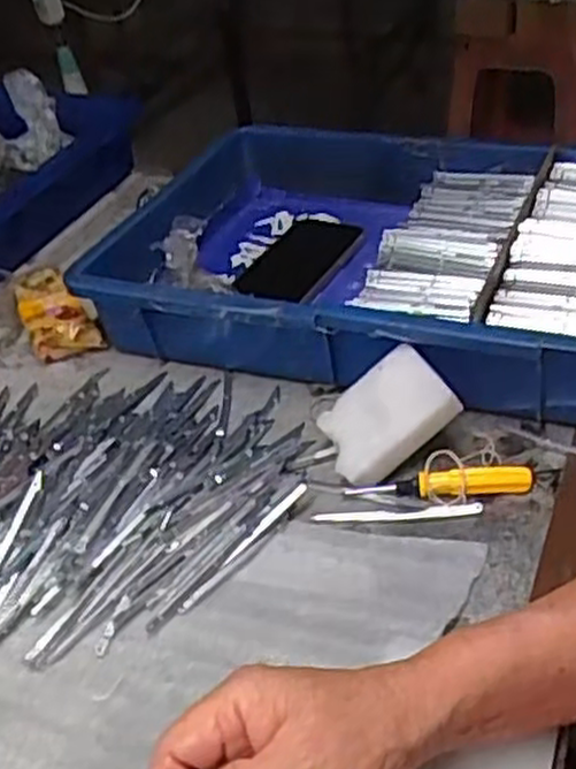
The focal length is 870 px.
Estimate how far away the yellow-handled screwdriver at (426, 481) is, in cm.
54.6
